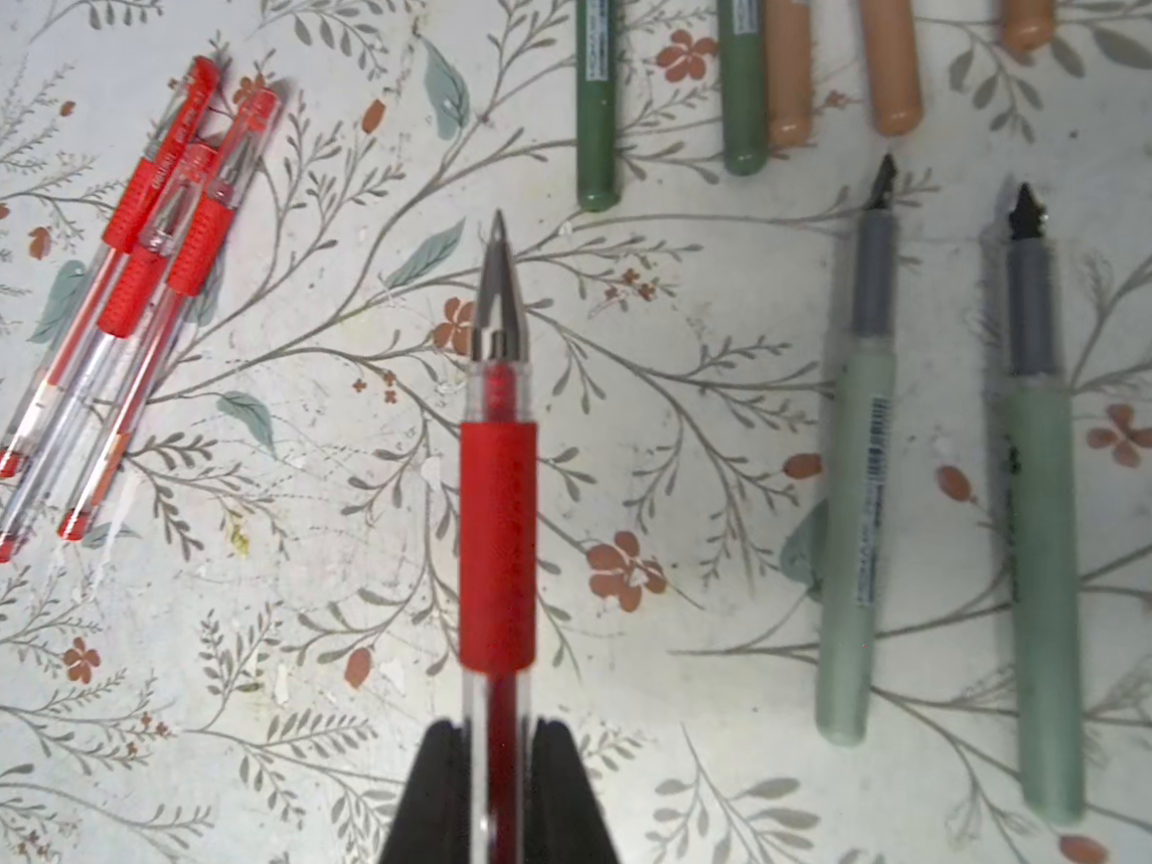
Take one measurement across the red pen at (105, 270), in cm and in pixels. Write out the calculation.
Actual size: about 14.9 cm
Opposite edges: (2, 477), (210, 61)
Apparent size = sqrt((210 - 2)^2 + (477 - 61)^2) = 465 px
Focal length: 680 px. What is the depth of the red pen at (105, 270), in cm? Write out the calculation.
Distance from the camera = focal length * actual size / apparent size = 680 * 14.9 / 465 = 21.8 cm
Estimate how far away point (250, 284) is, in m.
0.215
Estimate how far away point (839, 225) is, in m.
0.164
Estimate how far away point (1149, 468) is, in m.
0.141
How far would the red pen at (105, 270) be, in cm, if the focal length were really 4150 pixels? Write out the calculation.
Distance from the camera = focal length * actual size / apparent size = 4150 * 14.9 / 465 = 133.0 cm
